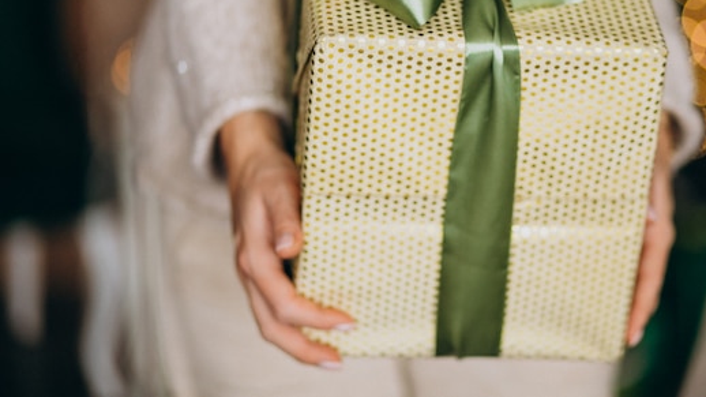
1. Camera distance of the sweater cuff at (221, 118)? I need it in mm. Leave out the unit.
1092
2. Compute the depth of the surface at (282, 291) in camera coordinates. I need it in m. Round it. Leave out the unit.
1.05
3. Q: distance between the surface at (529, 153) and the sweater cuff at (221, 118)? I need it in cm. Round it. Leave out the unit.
23
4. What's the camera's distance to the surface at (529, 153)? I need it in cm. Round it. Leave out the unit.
102
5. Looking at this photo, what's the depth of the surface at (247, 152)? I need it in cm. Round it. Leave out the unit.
110
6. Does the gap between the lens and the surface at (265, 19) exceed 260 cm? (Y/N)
N
